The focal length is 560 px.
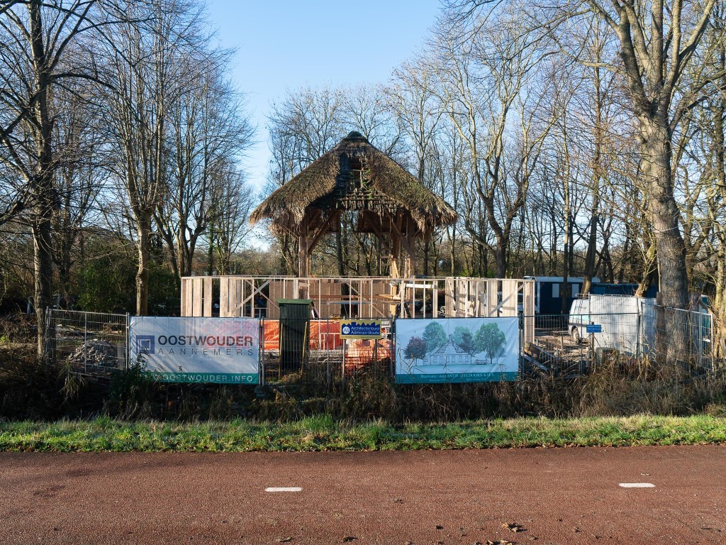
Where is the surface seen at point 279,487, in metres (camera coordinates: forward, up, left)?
(6.08, -2.32, 0.90)

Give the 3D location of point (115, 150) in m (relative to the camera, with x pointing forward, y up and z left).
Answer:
(15.25, 3.34, 6.77)

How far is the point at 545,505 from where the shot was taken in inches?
220

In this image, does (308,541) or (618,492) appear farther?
(618,492)

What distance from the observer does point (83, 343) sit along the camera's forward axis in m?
13.3

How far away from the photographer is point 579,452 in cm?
755

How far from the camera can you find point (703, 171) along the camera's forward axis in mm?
14992

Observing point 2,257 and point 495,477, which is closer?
point 495,477

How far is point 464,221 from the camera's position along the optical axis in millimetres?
39982

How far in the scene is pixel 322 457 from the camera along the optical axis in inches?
284

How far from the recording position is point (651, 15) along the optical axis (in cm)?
1655

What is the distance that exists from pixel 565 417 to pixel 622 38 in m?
9.81

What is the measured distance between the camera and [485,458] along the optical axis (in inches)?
286

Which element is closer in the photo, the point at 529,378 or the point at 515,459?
the point at 515,459

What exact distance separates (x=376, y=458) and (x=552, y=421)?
388 cm

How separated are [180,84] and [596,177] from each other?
49.4ft

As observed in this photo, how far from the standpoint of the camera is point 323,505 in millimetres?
5575

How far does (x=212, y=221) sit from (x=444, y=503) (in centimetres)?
3303

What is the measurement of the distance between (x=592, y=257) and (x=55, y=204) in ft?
92.5

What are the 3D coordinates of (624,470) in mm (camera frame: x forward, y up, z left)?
(6774, -2348, -3113)

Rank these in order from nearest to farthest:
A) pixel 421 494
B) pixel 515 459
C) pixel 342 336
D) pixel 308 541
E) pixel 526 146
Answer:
pixel 308 541
pixel 421 494
pixel 515 459
pixel 342 336
pixel 526 146

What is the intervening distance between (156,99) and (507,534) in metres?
19.8

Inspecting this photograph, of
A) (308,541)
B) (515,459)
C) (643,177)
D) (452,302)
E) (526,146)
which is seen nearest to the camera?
(308,541)
